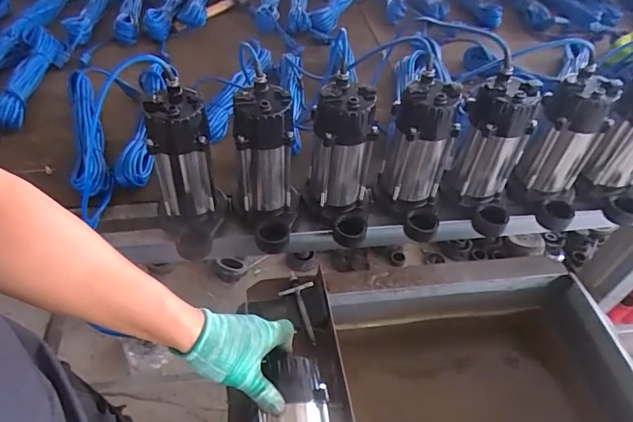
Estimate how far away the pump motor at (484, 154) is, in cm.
75.7
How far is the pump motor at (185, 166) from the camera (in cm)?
70.9
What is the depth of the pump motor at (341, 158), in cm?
74.1
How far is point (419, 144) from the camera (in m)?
0.70
